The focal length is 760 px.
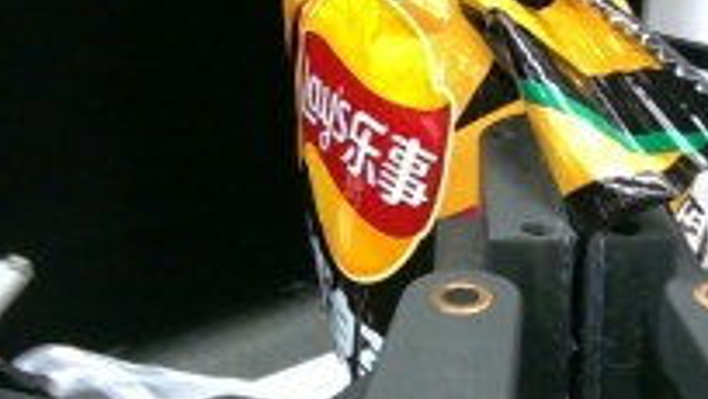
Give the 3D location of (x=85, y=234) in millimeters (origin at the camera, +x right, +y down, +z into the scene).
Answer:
(-441, 53, 1360)

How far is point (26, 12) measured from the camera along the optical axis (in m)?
1.193

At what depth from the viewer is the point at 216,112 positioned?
138.8 cm

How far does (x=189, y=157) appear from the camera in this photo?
4.582ft

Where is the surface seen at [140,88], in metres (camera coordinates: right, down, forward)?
(-0.347, -0.188, 1.313)

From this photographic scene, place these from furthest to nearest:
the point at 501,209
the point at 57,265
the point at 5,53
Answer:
the point at 57,265, the point at 5,53, the point at 501,209

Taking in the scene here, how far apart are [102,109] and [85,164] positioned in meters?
0.096

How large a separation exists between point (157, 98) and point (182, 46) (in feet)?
0.319

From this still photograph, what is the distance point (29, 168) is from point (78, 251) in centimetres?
16.7

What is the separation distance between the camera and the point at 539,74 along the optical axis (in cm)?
9.4

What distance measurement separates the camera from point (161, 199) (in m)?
1.400

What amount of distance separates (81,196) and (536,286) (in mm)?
1335

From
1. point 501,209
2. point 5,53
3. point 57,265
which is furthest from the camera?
point 57,265

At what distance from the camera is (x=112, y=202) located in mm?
1364

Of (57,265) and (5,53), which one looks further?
(57,265)

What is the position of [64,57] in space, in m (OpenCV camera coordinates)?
(-0.443, -0.225, 1.242)

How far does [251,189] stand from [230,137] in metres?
0.113

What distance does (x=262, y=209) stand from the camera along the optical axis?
1500 millimetres

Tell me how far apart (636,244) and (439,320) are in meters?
0.026

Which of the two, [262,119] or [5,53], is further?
[262,119]

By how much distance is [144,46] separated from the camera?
1.289 metres

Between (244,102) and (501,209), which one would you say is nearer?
(501,209)

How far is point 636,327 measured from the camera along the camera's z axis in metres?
0.083
